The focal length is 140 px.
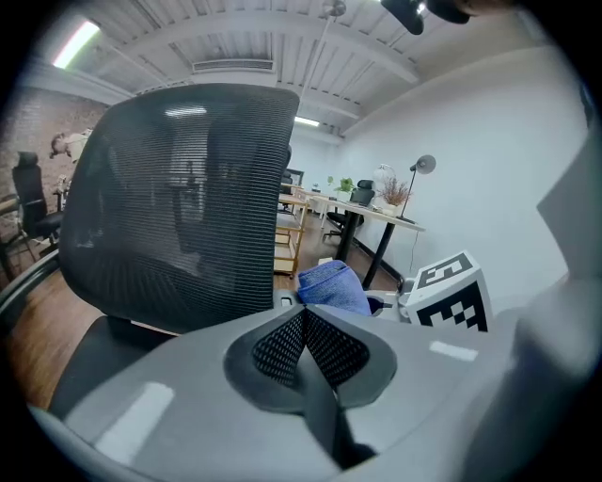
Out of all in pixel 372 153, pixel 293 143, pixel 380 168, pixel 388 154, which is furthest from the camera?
pixel 293 143

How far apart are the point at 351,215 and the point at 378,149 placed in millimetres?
1993

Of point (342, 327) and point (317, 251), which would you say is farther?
point (317, 251)

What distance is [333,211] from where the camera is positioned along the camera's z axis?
2.996 metres

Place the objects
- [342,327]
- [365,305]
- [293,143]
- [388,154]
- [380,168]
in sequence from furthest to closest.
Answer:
1. [293,143]
2. [388,154]
3. [380,168]
4. [365,305]
5. [342,327]

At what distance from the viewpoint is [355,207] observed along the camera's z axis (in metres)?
0.815

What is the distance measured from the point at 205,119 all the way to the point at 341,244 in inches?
44.74

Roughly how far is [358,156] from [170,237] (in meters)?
3.415

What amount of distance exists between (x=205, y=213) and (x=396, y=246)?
6.705 ft

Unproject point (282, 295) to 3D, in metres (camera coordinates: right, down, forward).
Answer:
(-0.025, 0.079, 0.182)

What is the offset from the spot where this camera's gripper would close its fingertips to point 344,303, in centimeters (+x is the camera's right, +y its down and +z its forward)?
(4.2, 2.5, 4.3)

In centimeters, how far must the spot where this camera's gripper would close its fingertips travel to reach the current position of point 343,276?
6.9

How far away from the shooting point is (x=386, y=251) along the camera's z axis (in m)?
1.844

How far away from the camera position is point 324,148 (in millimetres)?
4052

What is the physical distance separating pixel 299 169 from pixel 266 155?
14.939ft

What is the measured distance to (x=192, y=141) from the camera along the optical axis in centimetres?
15.5

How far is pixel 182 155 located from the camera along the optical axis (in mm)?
152

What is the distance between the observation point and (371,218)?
2.221 meters

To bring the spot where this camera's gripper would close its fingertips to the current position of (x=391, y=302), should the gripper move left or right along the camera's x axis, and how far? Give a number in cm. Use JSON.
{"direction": "right", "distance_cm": 10.2}

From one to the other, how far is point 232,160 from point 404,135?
8.129 ft

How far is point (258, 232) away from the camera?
16.8 cm

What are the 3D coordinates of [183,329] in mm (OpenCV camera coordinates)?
(-193, 154, 169)

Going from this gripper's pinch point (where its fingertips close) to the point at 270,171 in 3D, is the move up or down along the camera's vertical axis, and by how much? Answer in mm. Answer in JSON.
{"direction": "up", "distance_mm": 137}

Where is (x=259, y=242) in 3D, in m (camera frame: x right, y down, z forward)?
(-0.051, 0.007, 0.168)

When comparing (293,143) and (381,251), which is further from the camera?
(293,143)

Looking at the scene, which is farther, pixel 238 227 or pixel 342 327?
pixel 238 227

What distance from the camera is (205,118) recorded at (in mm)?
157
